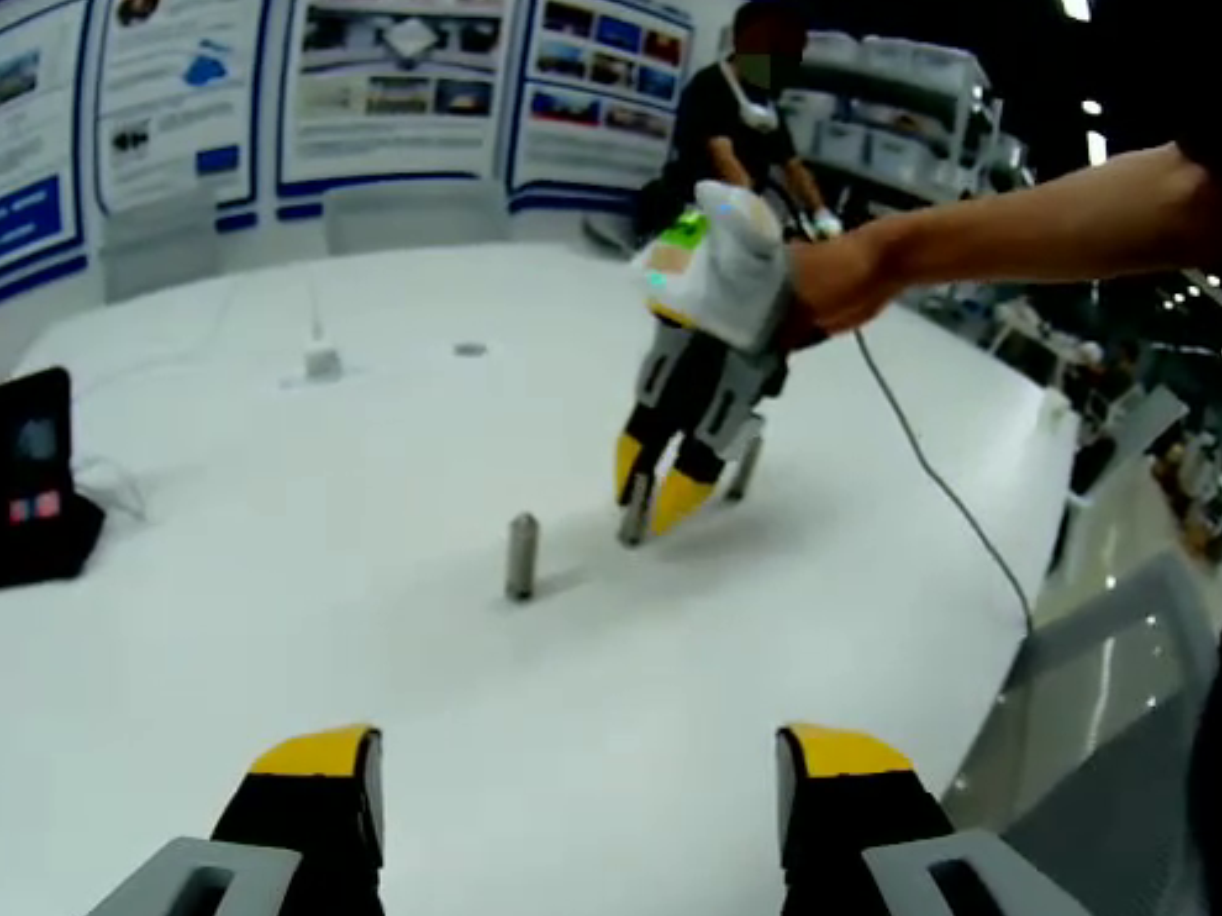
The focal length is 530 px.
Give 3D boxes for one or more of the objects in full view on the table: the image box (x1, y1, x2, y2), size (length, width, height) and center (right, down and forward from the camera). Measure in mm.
- silver metal cylinder: [506, 514, 538, 602], [16, 7, 57], [-48, 58, 279] mm

